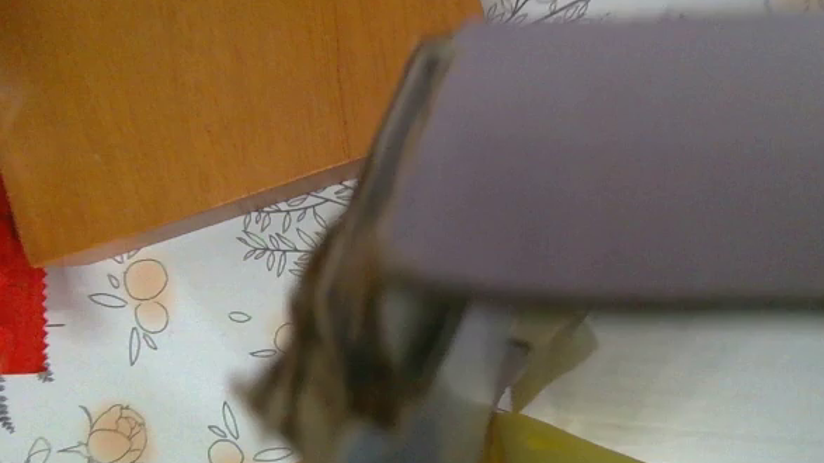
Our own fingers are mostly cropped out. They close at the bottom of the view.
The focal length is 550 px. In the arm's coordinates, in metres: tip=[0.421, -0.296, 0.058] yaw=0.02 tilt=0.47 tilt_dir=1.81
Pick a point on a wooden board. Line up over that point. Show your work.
Wooden board: at (211, 48)
Going straight down, the gripper lands at: (481, 384)
Gap right in the image: about -0.057 m
Gap up in the image: about 0.079 m
Image right, in the arm's axes = (cos(yaw), sin(yaw)) = (cos(0.02), sin(0.02)) = (1.000, 0.020)
Image up, in the arm's axes = (-sin(yaw), cos(yaw)) = (-0.020, 1.000)
Move = gap right * image right + gap up * image up = -0.057 * (1.000, 0.020) + 0.079 * (-0.020, 1.000) = (-0.059, 0.078) m
Goal = tip + move = (0.421, -0.296) + (-0.059, 0.078) = (0.362, -0.218) m
Length of the move = sqrt((-0.059)^2 + 0.078^2) = 0.098 m
Lined up before moving (within 0.02 m)? 0.098 >= 0.02, so no
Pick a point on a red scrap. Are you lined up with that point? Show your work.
Red scrap: at (16, 314)
Going straight down, the gripper lands at: (481, 384)
Gap right in the image: about -0.109 m
Gap up in the image: about 0.020 m
Image right, in the arm's axes = (cos(yaw), sin(yaw)) = (cos(0.02), sin(0.02)) = (1.000, 0.020)
Image up, in the arm's axes = (-sin(yaw), cos(yaw)) = (-0.020, 1.000)
Move = gap right * image right + gap up * image up = -0.109 * (1.000, 0.020) + 0.020 * (-0.020, 1.000) = (-0.109, 0.018) m
Goal = tip + move = (0.421, -0.296) + (-0.109, 0.018) = (0.312, -0.278) m
Length of the move = sqrt((-0.109)^2 + 0.018^2) = 0.110 m
Lined up (within 0.02 m)? 0.110 >= 0.02, so no
